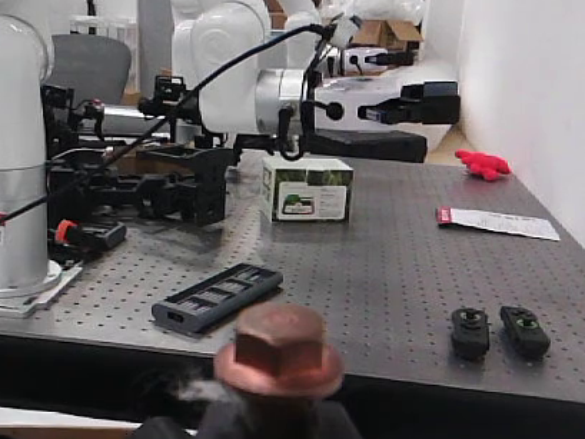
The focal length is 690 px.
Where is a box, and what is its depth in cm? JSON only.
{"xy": [308, 189], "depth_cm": 120.5}
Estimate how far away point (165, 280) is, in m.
0.918
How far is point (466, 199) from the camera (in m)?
1.477
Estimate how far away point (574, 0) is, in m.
1.386
